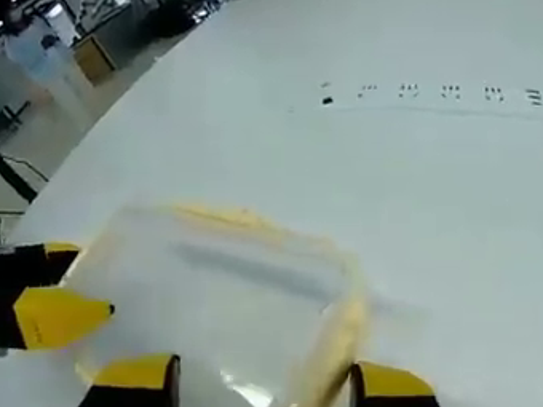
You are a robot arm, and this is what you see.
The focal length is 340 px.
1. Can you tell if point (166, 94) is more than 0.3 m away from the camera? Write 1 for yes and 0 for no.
1
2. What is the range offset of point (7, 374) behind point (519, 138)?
0.036 m
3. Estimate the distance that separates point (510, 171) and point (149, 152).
0.401 m
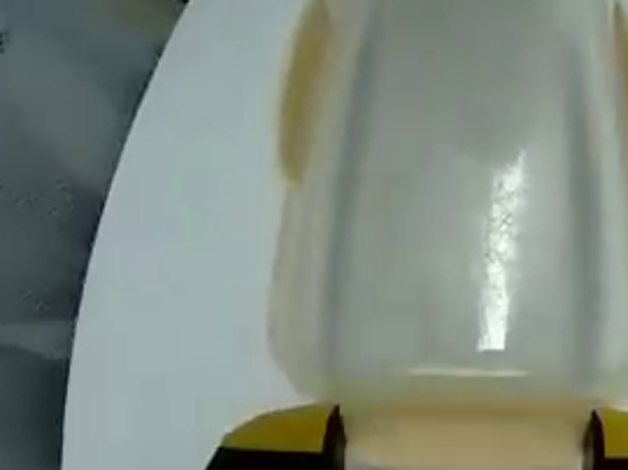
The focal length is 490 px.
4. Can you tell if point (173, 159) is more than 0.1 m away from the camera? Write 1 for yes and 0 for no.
1
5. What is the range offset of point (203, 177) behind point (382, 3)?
0.037 m
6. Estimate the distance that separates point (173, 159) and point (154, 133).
0.023 m
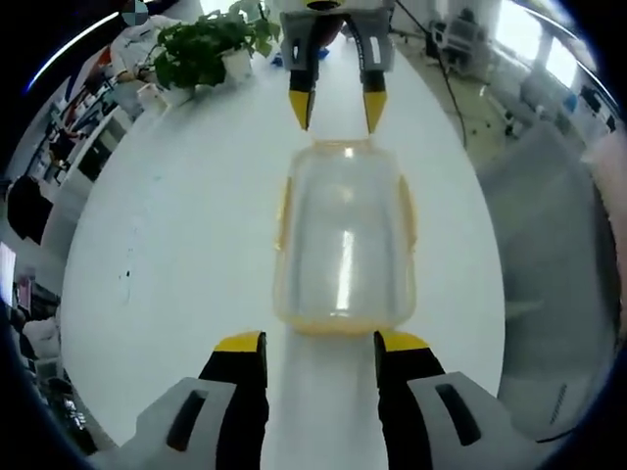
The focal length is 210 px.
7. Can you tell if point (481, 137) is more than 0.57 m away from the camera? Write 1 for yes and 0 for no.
1
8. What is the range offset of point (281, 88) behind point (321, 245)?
0.168 m
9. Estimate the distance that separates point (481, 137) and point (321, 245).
2.028 m
